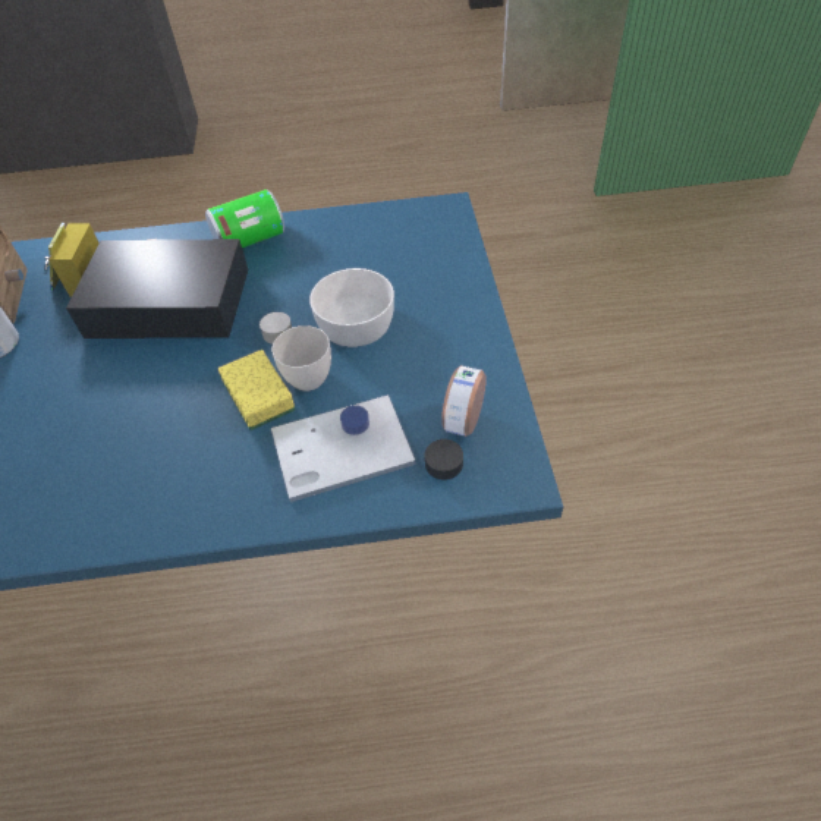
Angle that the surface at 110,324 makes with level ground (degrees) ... 90 degrees
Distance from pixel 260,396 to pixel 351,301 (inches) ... 9.2 inches
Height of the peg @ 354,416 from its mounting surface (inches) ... 0.6 inches
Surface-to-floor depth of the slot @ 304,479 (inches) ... 0.2 inches
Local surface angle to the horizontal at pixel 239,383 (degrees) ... 0 degrees
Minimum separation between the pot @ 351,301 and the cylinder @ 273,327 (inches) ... 1.4 inches
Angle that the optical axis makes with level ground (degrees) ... 51 degrees
